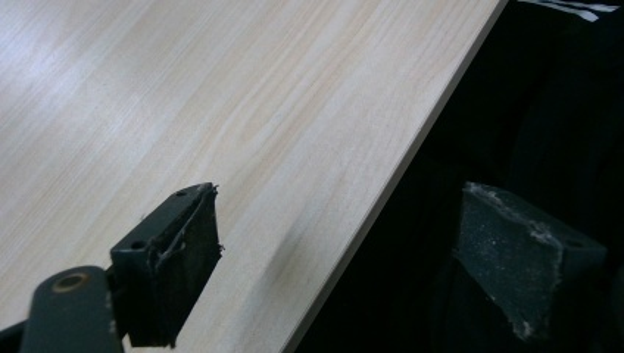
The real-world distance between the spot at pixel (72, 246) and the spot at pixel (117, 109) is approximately 3 inches.
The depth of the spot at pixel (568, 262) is 2 inches.
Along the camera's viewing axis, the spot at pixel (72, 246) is 6 inches out.
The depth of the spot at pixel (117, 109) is 7 inches.
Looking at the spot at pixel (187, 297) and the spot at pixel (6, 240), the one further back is the spot at pixel (6, 240).
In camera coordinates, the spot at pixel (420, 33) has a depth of 6 inches.
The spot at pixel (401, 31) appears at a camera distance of 6 inches.
